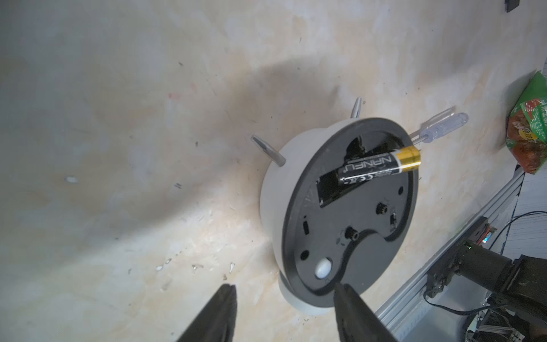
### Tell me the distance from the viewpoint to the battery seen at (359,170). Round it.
10 cm.

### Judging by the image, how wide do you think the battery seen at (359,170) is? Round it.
1 cm.

